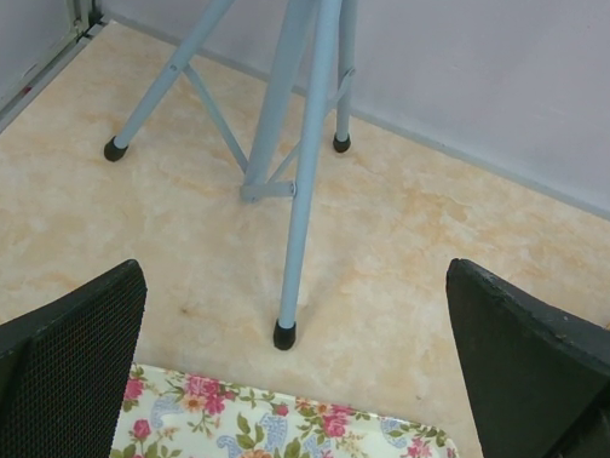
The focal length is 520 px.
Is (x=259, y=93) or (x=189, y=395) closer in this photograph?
(x=189, y=395)

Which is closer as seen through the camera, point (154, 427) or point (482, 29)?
point (154, 427)

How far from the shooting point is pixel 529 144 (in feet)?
2.08

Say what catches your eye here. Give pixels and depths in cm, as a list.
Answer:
- floral rectangular tray [282, 454]: 40.5 cm
- light blue tripod [305, 132]: 33.3 cm

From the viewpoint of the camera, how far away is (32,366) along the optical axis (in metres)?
0.09

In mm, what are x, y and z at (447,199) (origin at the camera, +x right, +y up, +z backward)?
(162, 34, -597)

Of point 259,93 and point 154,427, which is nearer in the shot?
point 154,427

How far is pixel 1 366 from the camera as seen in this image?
78 millimetres

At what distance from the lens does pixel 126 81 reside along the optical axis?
0.58m

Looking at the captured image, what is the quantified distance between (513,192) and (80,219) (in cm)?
48.4

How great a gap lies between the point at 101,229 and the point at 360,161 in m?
0.29

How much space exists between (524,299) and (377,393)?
1.200ft

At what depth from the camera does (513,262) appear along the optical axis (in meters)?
0.57

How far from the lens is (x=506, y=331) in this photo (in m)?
0.11

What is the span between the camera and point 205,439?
0.40 meters

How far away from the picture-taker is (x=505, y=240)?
1.918ft

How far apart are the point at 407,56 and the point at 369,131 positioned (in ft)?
0.31

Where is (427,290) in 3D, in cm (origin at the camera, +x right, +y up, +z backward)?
(12.1, -6.0, -52.3)
